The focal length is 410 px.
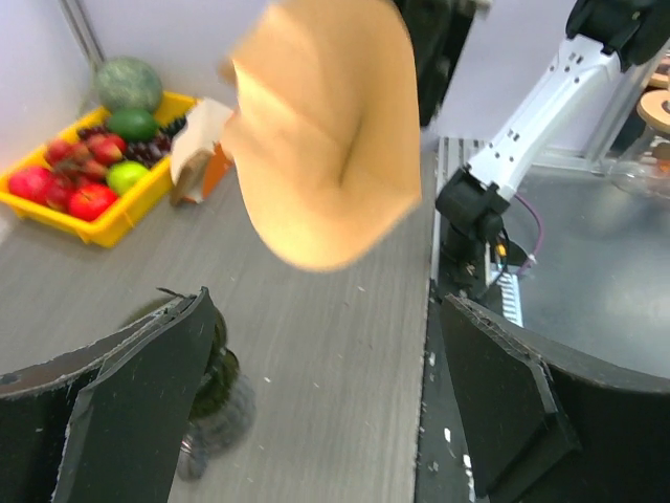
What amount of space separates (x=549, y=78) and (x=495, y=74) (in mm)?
282

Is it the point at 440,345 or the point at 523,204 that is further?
the point at 523,204

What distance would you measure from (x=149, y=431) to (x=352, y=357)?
1.484 feet

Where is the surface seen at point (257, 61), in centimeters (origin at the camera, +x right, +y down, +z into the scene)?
(-3.3, -8.2, 17.3)

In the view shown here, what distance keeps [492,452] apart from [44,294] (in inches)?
27.04

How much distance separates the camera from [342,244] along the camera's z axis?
18.0 centimetres

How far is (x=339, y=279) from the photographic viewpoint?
2.032 feet

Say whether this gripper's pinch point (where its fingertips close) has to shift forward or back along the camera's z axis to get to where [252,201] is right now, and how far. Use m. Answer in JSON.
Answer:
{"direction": "forward", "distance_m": 0.032}

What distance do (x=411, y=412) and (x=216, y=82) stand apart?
0.723 m

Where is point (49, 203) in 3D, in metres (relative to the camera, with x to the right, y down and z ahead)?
(-0.459, -0.080, 0.653)

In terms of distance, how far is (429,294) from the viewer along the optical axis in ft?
1.969

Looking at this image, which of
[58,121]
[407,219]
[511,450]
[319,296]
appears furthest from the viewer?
[58,121]

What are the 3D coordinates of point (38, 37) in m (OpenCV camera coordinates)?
(-0.531, -0.386, 0.726)

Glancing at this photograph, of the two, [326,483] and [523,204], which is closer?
[326,483]

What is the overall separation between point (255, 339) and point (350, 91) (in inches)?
17.00

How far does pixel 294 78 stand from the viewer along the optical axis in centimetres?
17.9

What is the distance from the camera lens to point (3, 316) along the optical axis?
57.9 centimetres

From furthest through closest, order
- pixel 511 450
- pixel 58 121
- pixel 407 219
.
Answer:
1. pixel 58 121
2. pixel 407 219
3. pixel 511 450

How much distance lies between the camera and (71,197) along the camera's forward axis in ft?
2.132

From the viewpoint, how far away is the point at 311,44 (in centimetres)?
17.4

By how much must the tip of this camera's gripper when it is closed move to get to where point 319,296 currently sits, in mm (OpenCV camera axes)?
(-20, 43, 451)

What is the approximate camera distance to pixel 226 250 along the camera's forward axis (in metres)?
0.657

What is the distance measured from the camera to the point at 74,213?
0.637 meters

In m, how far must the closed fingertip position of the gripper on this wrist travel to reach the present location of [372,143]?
0.079

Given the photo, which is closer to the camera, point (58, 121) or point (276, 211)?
point (276, 211)

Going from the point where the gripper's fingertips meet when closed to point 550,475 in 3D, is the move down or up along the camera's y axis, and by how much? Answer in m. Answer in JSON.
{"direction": "down", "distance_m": 0.025}

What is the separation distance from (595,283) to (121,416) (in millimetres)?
680
